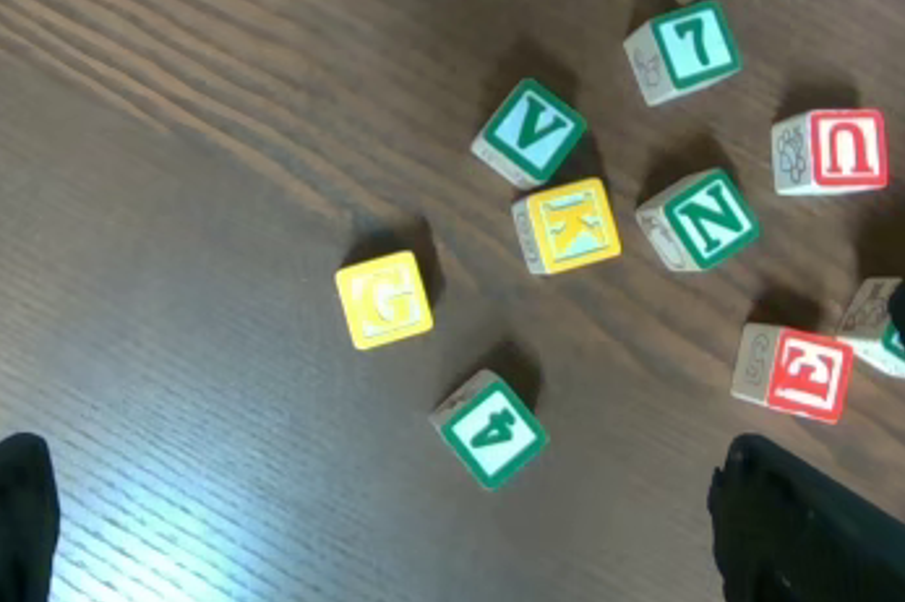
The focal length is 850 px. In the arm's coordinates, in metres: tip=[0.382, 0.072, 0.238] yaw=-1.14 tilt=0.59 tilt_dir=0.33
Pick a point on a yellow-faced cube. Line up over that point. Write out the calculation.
Yellow-faced cube: at (382, 287)
Where the gripper would land: (335, 350)
Error right in the picture ≈ 0.016 m
Error up in the picture ≈ 0.025 m
Picture right, in the arm's axes = (cos(yaw), sin(yaw)) = (cos(-1.14), sin(-1.14)) = (0.418, -0.909)
Picture up, in the arm's axes = (-sin(yaw), cos(yaw)) = (0.909, 0.418)
Move = error right × picture right + error up × picture up = 0.016 × (0.418, -0.909) + 0.025 × (0.909, 0.418) = (0.029, -0.004) m
Target = tip + move = (0.382, 0.072) + (0.029, -0.004) = (0.411, 0.068) m
Length of the move = √(0.029² + (-0.004)²) = 0.029 m
Lined up already (within 0.02 m)? 0.029 ≥ 0.02, so no
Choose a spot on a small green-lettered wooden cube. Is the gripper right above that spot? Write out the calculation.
Small green-lettered wooden cube: at (682, 50)
Where the gripper would land: (335, 350)
Error right in the picture ≈ 0.131 m
Error up in the picture ≈ 0.117 m
Picture right, in the arm's axes = (cos(yaw), sin(yaw)) = (cos(-1.14), sin(-1.14)) = (0.418, -0.909)
Picture up, in the arm's axes = (-sin(yaw), cos(yaw)) = (0.909, 0.418)
Move = error right × picture right + error up × picture up = 0.131 × (0.418, -0.909) + 0.117 × (0.909, 0.418) = (0.161, -0.070) m
Target = tip + move = (0.382, 0.072) + (0.161, -0.070) = (0.543, 0.002) m
Length of the move = √(0.161² + (-0.070)²) = 0.176 m
Lined up (within 0.02 m)? 0.176 ≥ 0.02, so no
